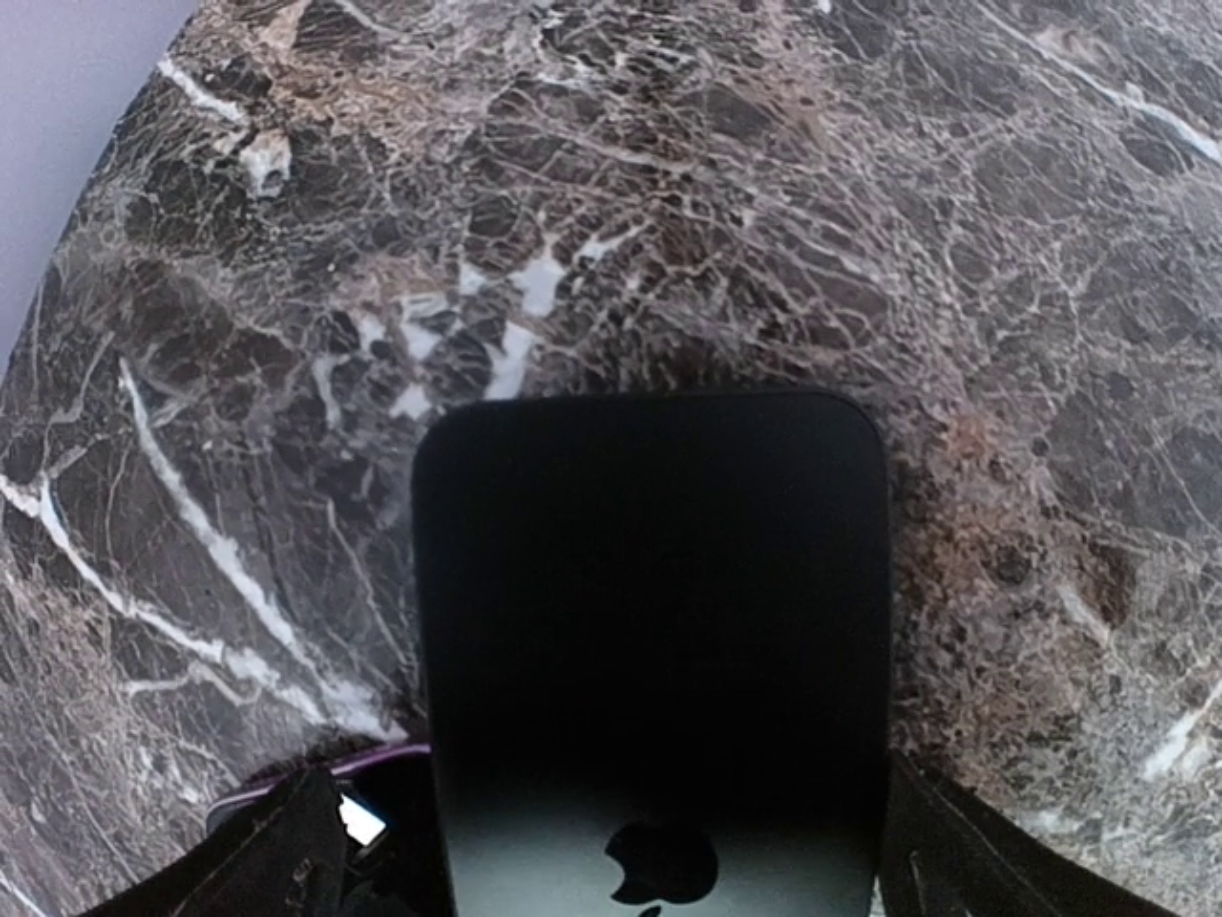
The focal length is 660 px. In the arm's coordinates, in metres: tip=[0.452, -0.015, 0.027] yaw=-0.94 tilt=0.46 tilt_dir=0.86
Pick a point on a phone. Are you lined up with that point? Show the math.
Phone: pixel (388, 801)
Going straight down, the gripper lands at: (610, 808)
Offset right in the image ≈ -0.039 m
Offset up in the image ≈ -0.005 m
Image right, in the arm's axes = (cos(yaw), sin(yaw)) = (cos(-0.94), sin(-0.94)) = (0.590, -0.808)
Image up, in the arm's axes = (-sin(yaw), cos(yaw)) = (0.808, 0.590)
Move = offset right · image right + offset up · image up = -0.039 · (0.590, -0.808) + (-0.005) · (0.808, 0.590) = (-0.027, 0.029) m
Target = tip + move = (0.452, -0.015) + (-0.027, 0.029) = (0.425, 0.014) m
Distance to move = √((-0.027)² + 0.029²) = 0.040 m
Lined up (within 0.02 m)? 0.040 ≥ 0.02, so no
